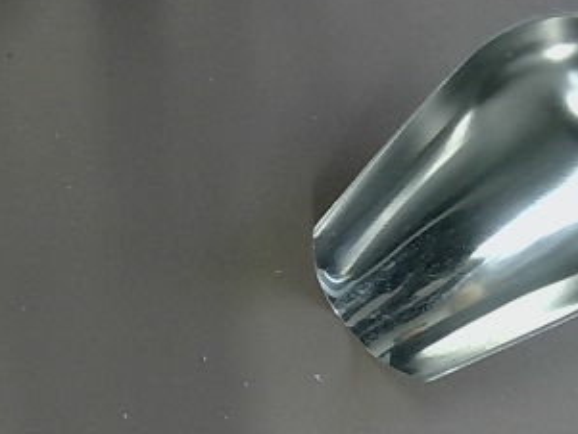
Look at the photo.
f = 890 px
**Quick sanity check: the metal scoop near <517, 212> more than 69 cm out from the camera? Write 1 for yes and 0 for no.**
0

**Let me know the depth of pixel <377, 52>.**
~34.1 cm

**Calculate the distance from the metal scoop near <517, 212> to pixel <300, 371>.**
~10.2 cm

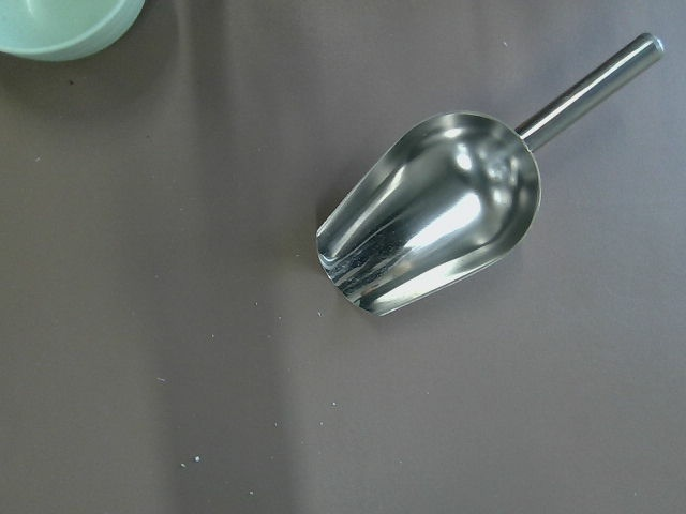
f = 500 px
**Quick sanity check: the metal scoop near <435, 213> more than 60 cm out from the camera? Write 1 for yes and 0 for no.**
0

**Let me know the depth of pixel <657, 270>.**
~33.9 cm

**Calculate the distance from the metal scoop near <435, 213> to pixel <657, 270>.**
~16.3 cm

